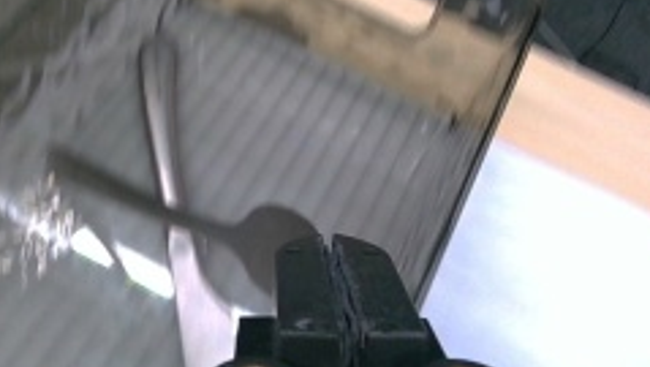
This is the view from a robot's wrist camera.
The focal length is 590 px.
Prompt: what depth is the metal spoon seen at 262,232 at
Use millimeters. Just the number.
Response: 247

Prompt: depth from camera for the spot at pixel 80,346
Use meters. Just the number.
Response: 0.206

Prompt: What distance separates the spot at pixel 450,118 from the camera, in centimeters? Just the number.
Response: 29.9

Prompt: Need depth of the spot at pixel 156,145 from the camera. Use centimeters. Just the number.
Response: 25.7

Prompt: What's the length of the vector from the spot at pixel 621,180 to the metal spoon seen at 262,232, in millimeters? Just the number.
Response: 198

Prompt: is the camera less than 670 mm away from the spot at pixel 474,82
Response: Yes.

